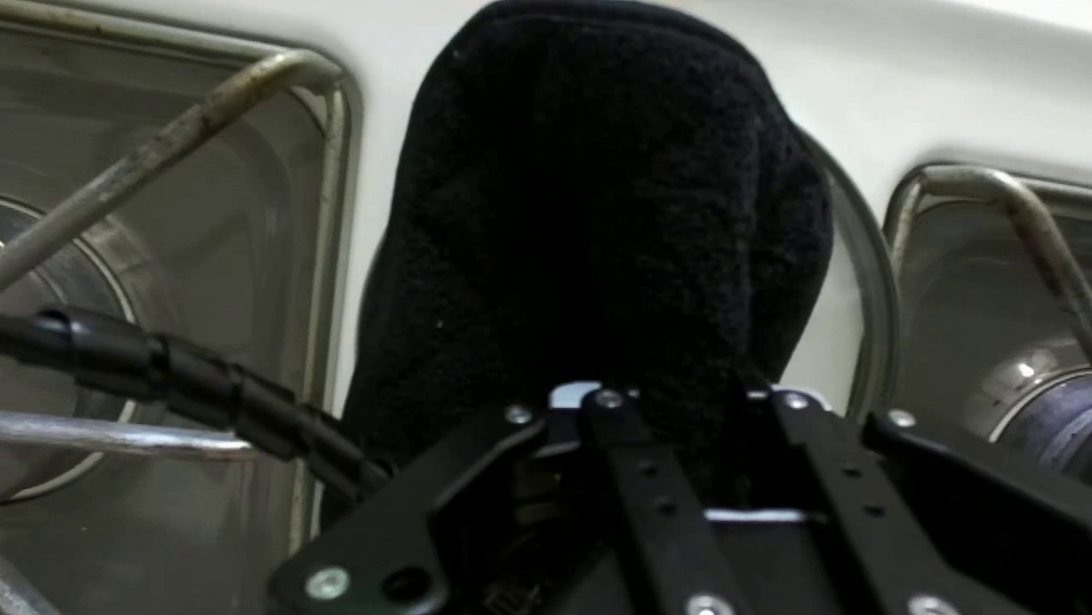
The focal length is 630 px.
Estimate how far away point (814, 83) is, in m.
0.195
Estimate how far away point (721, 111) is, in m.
0.133
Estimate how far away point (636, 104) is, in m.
0.133
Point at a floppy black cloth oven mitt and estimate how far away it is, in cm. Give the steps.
Pixel: (604, 250)
Opposite edges: (391, 212), (820, 284)
Size in pixels = sqrt((820 - 391)^2 + (284 - 212)^2) = 435 px
Physical size: about 10.5 cm
Depth = focal length * physical size / size in pixels = 630 * 10.5 / 435 = 15.2 cm
